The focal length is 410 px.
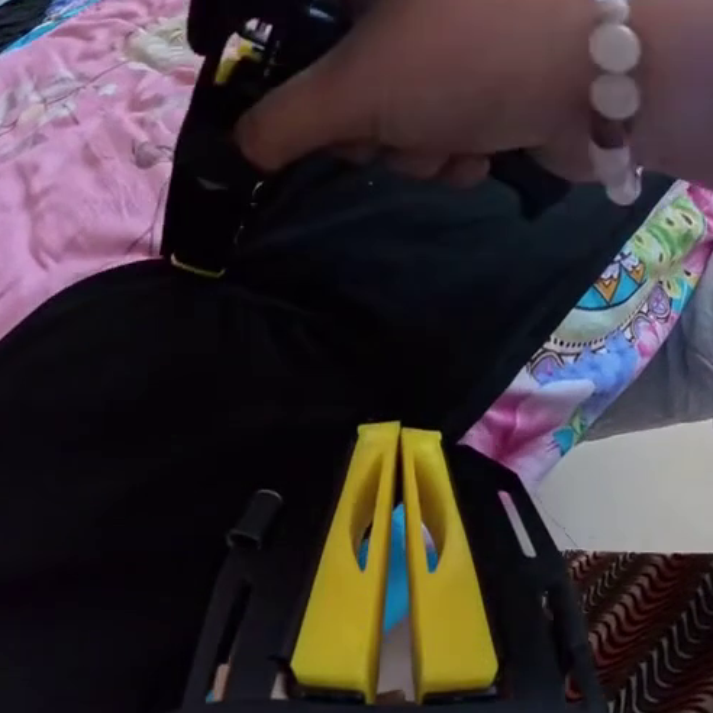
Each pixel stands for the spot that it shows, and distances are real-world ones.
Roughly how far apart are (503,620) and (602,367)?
0.759ft

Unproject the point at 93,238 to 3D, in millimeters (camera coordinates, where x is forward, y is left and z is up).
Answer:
(225, 163, 78)

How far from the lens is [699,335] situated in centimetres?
31.0

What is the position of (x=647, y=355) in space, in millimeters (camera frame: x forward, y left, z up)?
(266, -222, 8)

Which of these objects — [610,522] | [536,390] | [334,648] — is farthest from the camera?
[610,522]

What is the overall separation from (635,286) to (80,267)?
0.36 meters

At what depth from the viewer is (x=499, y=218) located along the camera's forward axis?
21.9 centimetres

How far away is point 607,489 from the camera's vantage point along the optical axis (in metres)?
0.76

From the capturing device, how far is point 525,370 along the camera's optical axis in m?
0.21

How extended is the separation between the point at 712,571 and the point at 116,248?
55.1cm

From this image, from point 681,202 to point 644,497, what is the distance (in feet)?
2.49

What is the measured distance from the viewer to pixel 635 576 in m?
0.36

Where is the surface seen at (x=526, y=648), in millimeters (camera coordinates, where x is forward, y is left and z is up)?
(53, -28, -49)

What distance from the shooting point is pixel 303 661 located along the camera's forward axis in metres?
0.06

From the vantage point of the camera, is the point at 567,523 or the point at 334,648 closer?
the point at 334,648

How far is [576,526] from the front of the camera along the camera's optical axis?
28.27 inches

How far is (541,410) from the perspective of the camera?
217 millimetres

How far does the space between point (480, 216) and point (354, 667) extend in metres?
0.22

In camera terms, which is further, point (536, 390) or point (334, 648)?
point (536, 390)

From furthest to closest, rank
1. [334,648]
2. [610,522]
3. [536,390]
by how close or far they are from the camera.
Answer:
[610,522], [536,390], [334,648]

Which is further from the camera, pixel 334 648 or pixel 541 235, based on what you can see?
pixel 541 235

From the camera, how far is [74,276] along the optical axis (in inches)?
8.64

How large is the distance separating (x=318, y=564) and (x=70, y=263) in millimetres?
246
